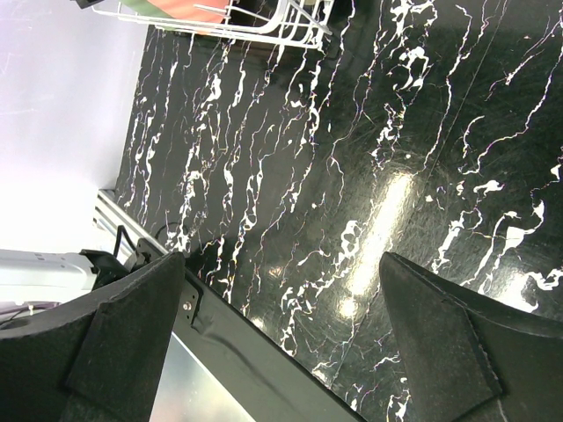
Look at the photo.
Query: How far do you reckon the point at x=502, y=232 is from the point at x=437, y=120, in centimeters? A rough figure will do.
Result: Around 12 centimeters.
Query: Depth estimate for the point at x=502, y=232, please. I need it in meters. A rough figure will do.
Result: About 0.30 meters.
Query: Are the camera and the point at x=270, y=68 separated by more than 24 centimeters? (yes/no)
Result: yes
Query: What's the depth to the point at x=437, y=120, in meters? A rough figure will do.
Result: The depth is 0.34 meters.
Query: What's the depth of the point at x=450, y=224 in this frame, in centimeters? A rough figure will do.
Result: Approximately 33 centimeters.
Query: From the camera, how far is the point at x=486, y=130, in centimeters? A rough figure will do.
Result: Estimated at 31 centimeters.
